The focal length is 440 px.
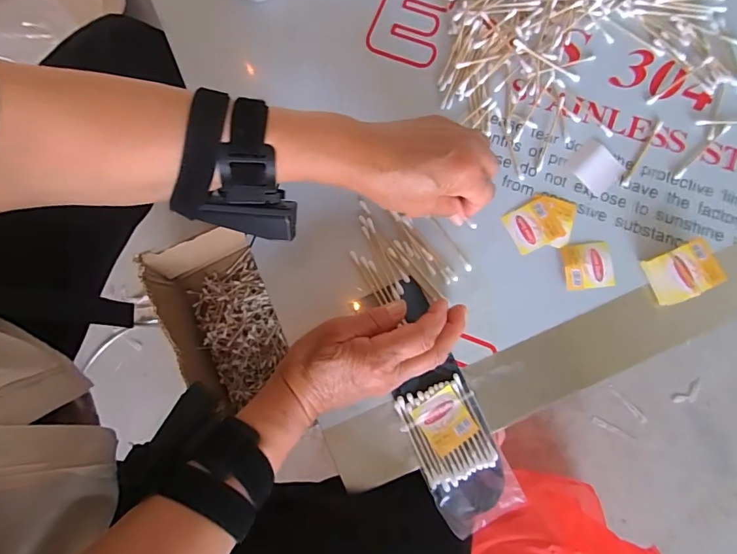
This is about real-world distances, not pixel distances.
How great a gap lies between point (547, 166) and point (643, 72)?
0.436ft

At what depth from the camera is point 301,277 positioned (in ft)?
1.276

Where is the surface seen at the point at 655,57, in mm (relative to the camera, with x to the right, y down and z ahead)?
(272, -208, 403)

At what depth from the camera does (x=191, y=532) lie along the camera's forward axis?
0.850 ft

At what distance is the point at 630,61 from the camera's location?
0.405m

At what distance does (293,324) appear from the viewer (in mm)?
384

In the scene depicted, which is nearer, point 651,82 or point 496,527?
point 651,82

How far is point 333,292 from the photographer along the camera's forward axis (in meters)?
0.387

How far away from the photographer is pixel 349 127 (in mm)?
301

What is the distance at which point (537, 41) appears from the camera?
1.332 ft

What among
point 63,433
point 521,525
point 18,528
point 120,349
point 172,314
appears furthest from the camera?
point 120,349

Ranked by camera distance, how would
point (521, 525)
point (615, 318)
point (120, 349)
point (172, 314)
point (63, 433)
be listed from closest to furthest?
point (63, 433) < point (615, 318) < point (521, 525) < point (172, 314) < point (120, 349)

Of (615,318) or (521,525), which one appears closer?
(615,318)

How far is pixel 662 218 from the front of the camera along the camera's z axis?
38.1cm

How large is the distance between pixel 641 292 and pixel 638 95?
184 millimetres

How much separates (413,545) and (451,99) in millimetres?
376

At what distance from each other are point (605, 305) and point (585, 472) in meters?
0.538

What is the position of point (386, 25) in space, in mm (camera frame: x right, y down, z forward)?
(18, -249, 428)

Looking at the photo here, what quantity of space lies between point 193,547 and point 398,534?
0.148 m

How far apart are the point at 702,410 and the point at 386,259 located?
0.736 m

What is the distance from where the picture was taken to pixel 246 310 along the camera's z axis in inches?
31.35

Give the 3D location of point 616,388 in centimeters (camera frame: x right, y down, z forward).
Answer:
(45.3, 20.4, 79.2)

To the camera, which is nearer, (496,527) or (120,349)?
(496,527)
